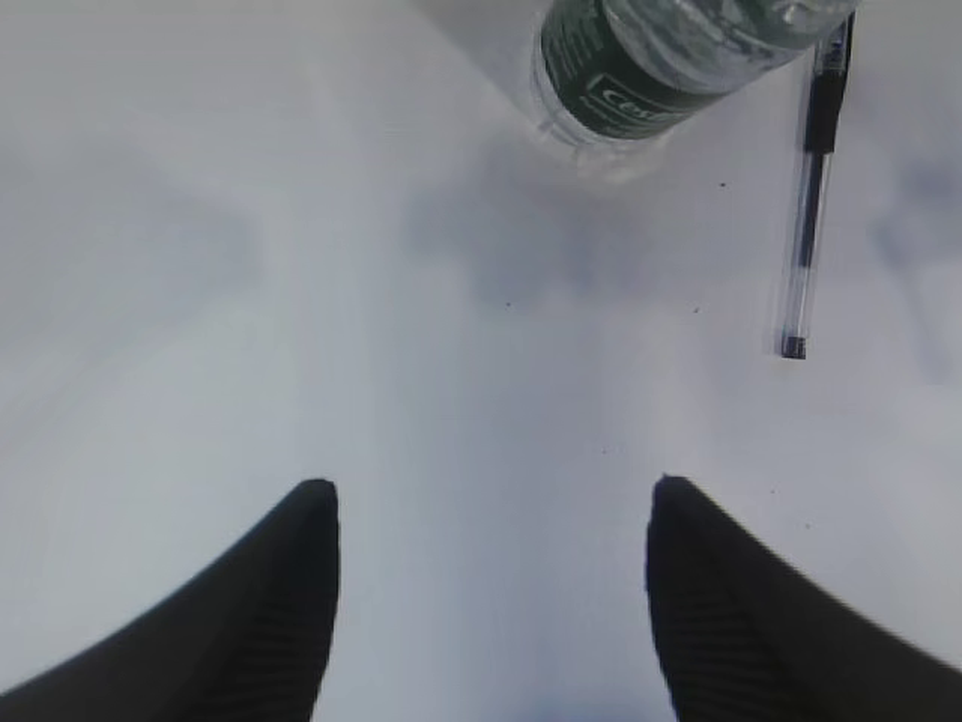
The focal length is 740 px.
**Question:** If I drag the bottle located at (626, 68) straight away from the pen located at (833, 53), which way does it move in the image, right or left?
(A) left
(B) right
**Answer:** A

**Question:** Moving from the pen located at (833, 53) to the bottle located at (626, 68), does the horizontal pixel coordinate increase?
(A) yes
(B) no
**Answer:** B

